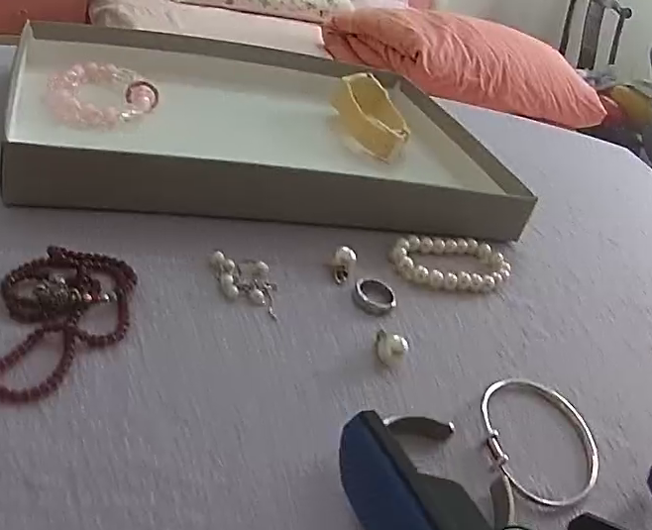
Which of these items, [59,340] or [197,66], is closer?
[59,340]

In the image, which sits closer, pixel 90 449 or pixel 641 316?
pixel 90 449

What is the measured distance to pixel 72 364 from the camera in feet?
0.673

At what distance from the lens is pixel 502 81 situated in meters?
1.471

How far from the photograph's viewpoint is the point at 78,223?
0.270m

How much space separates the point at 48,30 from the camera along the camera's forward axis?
0.395m

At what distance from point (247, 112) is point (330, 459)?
0.288 metres

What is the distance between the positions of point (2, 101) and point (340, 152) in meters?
0.234

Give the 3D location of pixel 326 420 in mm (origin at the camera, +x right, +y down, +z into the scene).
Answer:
(2, 59, 229)

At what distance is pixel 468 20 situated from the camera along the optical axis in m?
1.628

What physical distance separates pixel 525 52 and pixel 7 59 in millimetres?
1469

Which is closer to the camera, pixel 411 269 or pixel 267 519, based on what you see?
pixel 267 519

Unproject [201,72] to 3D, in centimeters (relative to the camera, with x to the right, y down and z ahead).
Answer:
(-9.2, -15.1, 45.4)

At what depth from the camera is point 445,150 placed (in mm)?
479

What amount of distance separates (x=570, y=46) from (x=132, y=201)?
3018mm

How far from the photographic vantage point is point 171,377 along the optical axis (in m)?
0.218

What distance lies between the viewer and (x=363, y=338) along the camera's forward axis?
27.7cm
